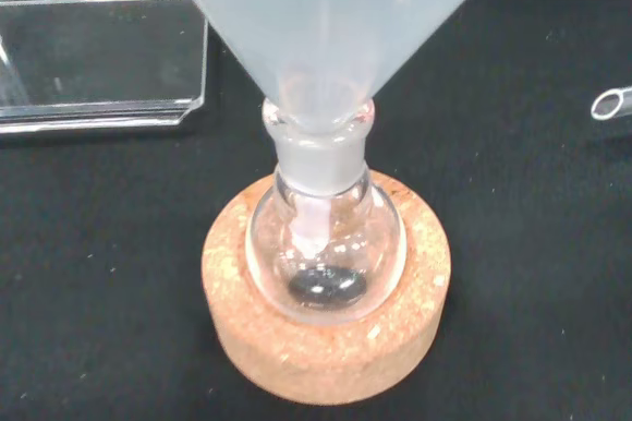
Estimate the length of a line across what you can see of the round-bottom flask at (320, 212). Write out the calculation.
Real size ~ 4.4 cm
Endpoints: (255, 211), (398, 214)
Apparent size = sqrt((398 - 255)**2 + (214 - 211)**2) = 143 px
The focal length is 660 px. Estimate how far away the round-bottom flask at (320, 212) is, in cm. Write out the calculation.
Distance = focal length * real size / apparent size = 660 * 4.4 / 143 = 20.3 cm
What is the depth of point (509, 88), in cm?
30.2
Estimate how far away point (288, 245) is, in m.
0.191
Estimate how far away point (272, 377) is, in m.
0.202
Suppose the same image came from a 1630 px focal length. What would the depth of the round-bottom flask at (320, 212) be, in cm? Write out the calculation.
Distance = focal length * real size / apparent size = 1630 * 4.4 / 143 = 50.2 cm
